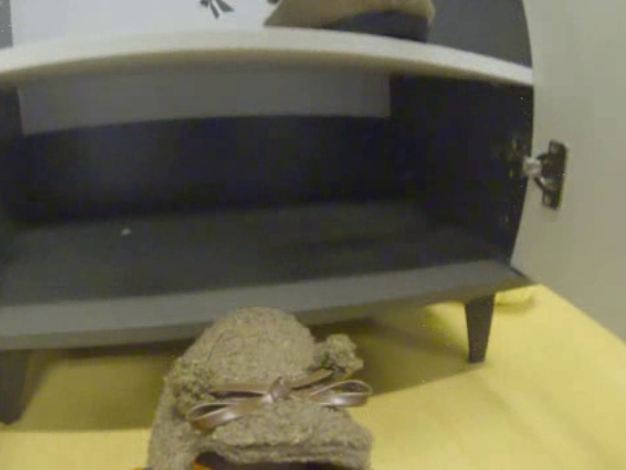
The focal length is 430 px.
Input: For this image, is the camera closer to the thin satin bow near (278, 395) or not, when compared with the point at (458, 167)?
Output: yes
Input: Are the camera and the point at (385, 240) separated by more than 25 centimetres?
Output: yes
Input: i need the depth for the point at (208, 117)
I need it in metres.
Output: 0.492 metres
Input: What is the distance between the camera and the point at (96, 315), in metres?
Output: 0.262 metres
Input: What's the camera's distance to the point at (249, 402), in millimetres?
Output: 156 millimetres
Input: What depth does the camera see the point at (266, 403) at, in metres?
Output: 0.157 metres
